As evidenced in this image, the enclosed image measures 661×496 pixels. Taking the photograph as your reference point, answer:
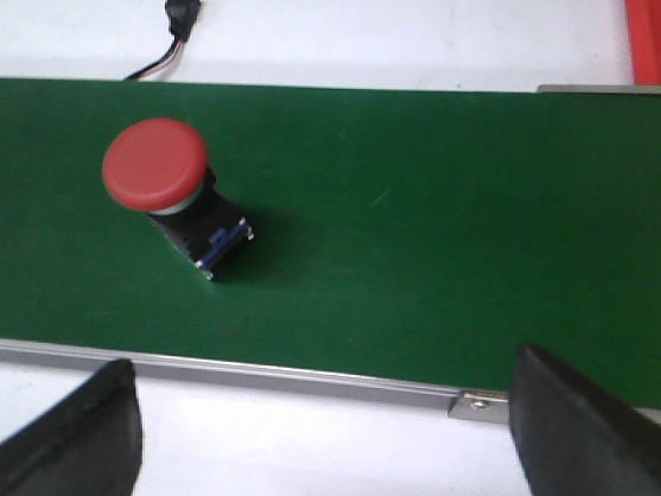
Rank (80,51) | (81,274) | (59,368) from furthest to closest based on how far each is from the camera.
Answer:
(80,51)
(59,368)
(81,274)

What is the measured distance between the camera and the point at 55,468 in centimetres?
8.0

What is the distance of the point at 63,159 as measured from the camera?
29.9cm

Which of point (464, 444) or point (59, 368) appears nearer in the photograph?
point (464, 444)

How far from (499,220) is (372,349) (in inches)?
3.28

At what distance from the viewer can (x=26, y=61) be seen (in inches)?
16.61

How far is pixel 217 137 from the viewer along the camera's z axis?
0.973 ft

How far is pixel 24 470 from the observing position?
0.246 ft

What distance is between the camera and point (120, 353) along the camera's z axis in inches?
10.22

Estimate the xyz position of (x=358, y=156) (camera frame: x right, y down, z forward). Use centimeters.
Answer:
(1.4, -4.5, 28.6)

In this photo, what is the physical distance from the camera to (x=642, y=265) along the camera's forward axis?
10.06 inches

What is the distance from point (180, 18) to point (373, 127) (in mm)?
205

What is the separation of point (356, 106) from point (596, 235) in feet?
0.42

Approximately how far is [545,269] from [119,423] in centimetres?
20.5

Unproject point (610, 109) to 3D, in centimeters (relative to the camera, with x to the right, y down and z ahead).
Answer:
(13.4, -6.6, 28.4)

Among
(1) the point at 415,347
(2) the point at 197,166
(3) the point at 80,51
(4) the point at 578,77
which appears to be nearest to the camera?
(2) the point at 197,166

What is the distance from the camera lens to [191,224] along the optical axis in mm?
228

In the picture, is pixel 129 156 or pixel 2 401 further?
pixel 2 401

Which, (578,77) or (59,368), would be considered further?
(578,77)

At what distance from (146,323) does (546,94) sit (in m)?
0.22

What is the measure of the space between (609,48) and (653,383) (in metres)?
0.24

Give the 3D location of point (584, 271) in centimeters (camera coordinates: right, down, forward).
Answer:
(10.9, 1.0, 25.6)

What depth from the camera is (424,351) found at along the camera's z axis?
248 millimetres
